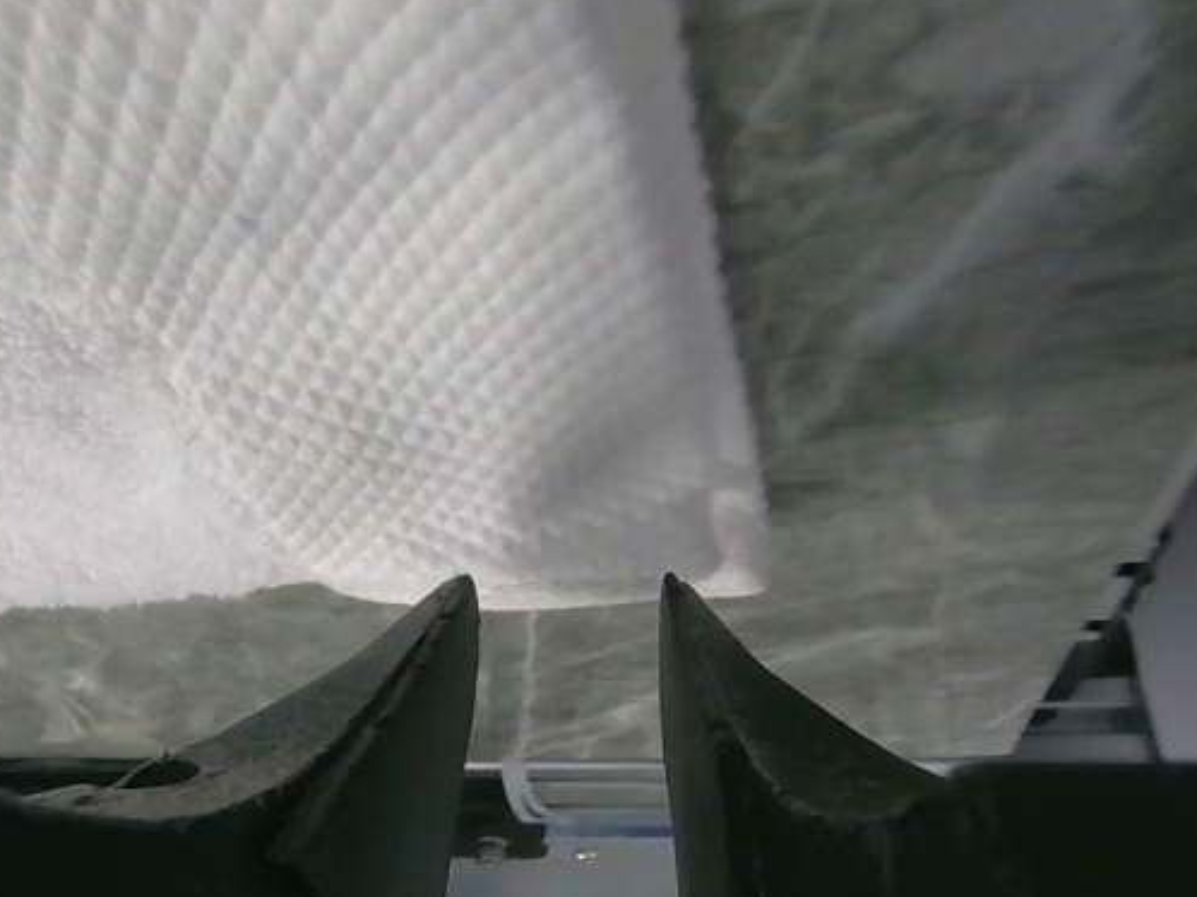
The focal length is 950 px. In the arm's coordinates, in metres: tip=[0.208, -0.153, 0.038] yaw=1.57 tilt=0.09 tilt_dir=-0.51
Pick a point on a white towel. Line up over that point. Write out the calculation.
White towel: pixel (260, 246)
Where the gripper would land: (573, 502)
Gap right in the image ≈ -0.039 m
Gap up in the image ≈ 0.053 m
Image right, in the arm's axes = (cos(yaw), sin(yaw)) = (cos(1.57), sin(1.57)) = (0.001, 1.000)
Image up, in the arm's axes = (-sin(yaw), cos(yaw)) = (-1.000, 0.001)
Move = gap right × image right + gap up × image up = -0.039 × (0.001, 1.000) + 0.053 × (-1.000, 0.001) = (-0.053, -0.039) m
New position = tip + move = (0.208, -0.153) + (-0.053, -0.039) = (0.155, -0.192) m
Distance to move = √((-0.053)² + (-0.039)²) = 0.066 m
Lined up before the move (within 0.02 m)? 0.066 ≥ 0.02, so no
